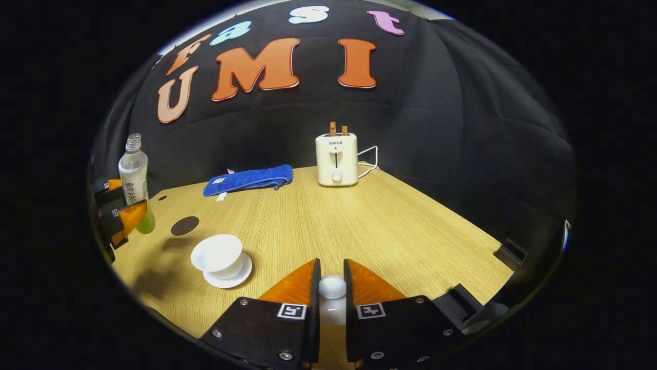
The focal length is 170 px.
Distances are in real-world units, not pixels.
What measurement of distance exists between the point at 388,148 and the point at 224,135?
0.78 meters

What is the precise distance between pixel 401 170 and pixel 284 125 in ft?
1.98

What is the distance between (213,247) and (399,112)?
0.87 m

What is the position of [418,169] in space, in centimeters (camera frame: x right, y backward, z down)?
(42.8, -69.4, -10.8)

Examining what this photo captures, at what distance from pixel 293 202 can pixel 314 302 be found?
371mm

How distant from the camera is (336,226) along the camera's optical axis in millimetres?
321

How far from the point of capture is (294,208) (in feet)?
1.33

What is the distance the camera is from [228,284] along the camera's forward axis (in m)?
0.15

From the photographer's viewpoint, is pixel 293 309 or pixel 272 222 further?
pixel 272 222

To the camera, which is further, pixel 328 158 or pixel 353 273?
pixel 328 158

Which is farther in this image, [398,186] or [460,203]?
[460,203]

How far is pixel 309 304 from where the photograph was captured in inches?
3.00

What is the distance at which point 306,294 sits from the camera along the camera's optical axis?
0.287 ft

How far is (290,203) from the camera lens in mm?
431

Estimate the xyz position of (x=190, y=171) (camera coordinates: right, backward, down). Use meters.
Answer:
(-0.700, -0.606, -0.106)

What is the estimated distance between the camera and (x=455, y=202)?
599 millimetres

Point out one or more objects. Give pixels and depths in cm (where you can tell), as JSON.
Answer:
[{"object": "lid", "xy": [331, 287], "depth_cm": 10.5}, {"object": "open teacup", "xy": [218, 255], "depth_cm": 17.7}, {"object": "coaster", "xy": [185, 225]}]

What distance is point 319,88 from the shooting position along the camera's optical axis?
1.887 ft
